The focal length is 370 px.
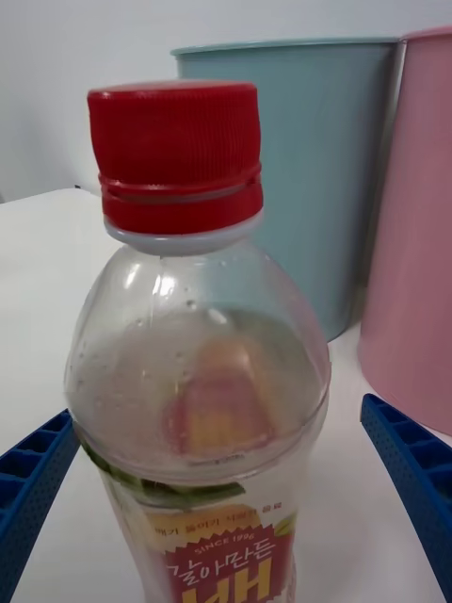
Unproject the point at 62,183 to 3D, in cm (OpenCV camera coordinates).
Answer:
(-36.9, -28.0, 85.1)

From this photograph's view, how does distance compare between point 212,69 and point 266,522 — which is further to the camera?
point 212,69

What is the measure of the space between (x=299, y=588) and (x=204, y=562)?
0.111 meters

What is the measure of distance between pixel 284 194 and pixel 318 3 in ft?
0.726

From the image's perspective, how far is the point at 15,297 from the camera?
16.26 inches

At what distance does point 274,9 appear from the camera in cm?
35.5

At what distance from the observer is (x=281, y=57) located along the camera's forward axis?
19.6cm

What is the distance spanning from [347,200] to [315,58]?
8.6 centimetres

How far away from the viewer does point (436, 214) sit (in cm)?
19.1

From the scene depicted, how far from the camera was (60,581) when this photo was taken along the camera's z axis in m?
0.180

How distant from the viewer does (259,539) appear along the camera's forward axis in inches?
3.77

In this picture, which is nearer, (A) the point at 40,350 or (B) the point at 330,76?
(B) the point at 330,76

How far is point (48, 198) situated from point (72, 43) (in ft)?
0.903

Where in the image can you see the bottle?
(198, 377)

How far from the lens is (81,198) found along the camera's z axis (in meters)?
0.722

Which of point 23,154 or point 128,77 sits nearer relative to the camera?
point 128,77

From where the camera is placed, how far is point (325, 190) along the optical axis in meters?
0.237

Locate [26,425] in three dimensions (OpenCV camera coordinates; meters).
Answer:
(-0.139, 0.086, 0.262)
